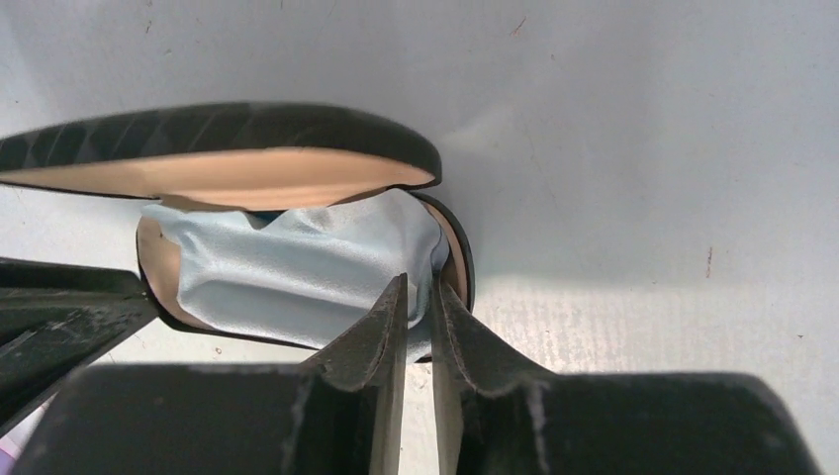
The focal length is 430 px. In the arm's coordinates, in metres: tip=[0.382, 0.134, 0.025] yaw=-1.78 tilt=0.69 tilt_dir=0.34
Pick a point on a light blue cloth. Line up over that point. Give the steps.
Light blue cloth: at (287, 272)
Going straight down, the gripper lands at: (435, 269)
Gap right in the picture ~ -0.060 m
Gap up in the picture ~ -0.007 m
Picture right, in the arm's axes = (cos(yaw), sin(yaw)) = (cos(-1.78), sin(-1.78)) = (-0.208, -0.978)
Picture up, in the arm's axes = (-sin(yaw), cos(yaw)) = (0.978, -0.208)
Move = gap right * picture right + gap up * picture up = -0.060 * (-0.208, -0.978) + (-0.007) * (0.978, -0.208) = (0.006, 0.060) m
Target = tip + move = (0.382, 0.134) + (0.006, 0.060) = (0.388, 0.194) m
Length of the move = sqrt(0.006**2 + 0.060**2) = 0.060 m
Lined up before moving (within 0.02 m)? 0.060 >= 0.02, so no
